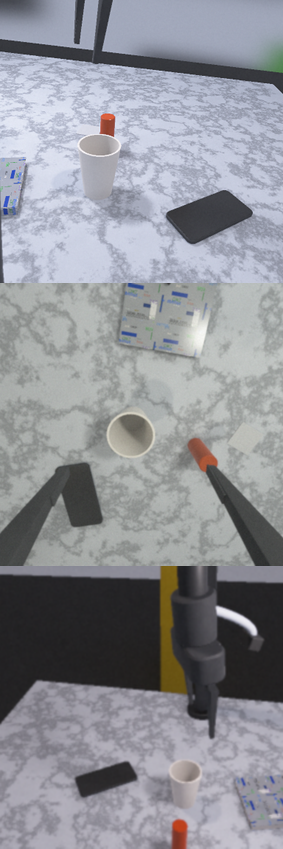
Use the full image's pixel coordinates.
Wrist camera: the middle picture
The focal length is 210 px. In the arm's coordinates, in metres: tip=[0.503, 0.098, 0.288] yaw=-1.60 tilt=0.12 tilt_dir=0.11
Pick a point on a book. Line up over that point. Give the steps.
Book: at (167, 316)
Spot straight below the gripper: (139, 411)
Offset right in the image: about 0.045 m
Offset up in the image: about 0.155 m
Image right, in the arm's axes = (cos(yaw), sin(yaw)) = (cos(-1.60), sin(-1.60)) = (-0.029, -1.000)
Image up, in the arm's axes = (-sin(yaw), cos(yaw)) = (1.000, -0.029)
Move = offset right * image right + offset up * image up = 0.045 * (-0.029, -1.000) + 0.155 * (1.000, -0.029) = (0.154, -0.049) m
Goal = tip + move = (0.503, 0.098) + (0.154, -0.049) = (0.657, 0.049) m
Length of the move = sqrt(0.154^2 + (-0.049)^2) = 0.162 m
Lined up already (within 0.02 m)? 0.162 >= 0.02, so no
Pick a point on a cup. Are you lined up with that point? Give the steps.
Cup: at (131, 433)
Spot straight below the gripper: (139, 411)
Offset right in the image: about -0.017 m
Offset up in the image: about -0.047 m
Image right, in the arm's axes = (cos(yaw), sin(yaw)) = (cos(-1.60), sin(-1.60)) = (-0.029, -1.000)
Image up, in the arm's axes = (-sin(yaw), cos(yaw)) = (1.000, -0.029)
Move = offset right * image right + offset up * image up = -0.017 * (-0.029, -1.000) + (-0.047) * (1.000, -0.029) = (-0.047, 0.018) m
Goal = tip + move = (0.503, 0.098) + (-0.047, 0.018) = (0.456, 0.116) m
Length of the move = sqrt((-0.047)^2 + 0.018^2) = 0.050 m
Lined up (within 0.02 m)? 0.050 >= 0.02, so no
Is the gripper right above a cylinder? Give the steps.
Cylinder: at (201, 454)
Spot straight below the gripper: (139, 411)
Offset right in the image: about 0.103 m
Offset up in the image: about -0.064 m
Image right, in the arm's axes = (cos(yaw), sin(yaw)) = (cos(-1.60), sin(-1.60)) = (-0.029, -1.000)
Image up, in the arm's axes = (-sin(yaw), cos(yaw)) = (1.000, -0.029)
Move = offset right * image right + offset up * image up = 0.103 * (-0.029, -1.000) + (-0.064) * (1.000, -0.029) = (-0.067, -0.101) m
Goal = tip + move = (0.503, 0.098) + (-0.067, -0.101) = (0.436, -0.003) m
Length of the move = sqrt((-0.067)^2 + (-0.101)^2) = 0.121 m
Lined up (within 0.02 m)? 0.121 >= 0.02, so no
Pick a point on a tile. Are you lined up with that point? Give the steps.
Tile: at (245, 438)
Spot straight below the gripper: (139, 411)
Offset right in the image: about 0.210 m
Offset up in the image: about -0.062 m
Image right, in the arm's axes = (cos(yaw), sin(yaw)) = (cos(-1.60), sin(-1.60)) = (-0.029, -1.000)
Image up, in the arm's axes = (-sin(yaw), cos(yaw)) = (1.000, -0.029)
Move = offset right * image right + offset up * image up = 0.210 * (-0.029, -1.000) + (-0.062) * (1.000, -0.029) = (-0.068, -0.208) m
Goal = tip + move = (0.503, 0.098) + (-0.068, -0.208) = (0.435, -0.110) m
Length of the move = sqrt((-0.068)^2 + (-0.208)^2) = 0.219 m
Lined up (within 0.02 m)? 0.219 >= 0.02, so no
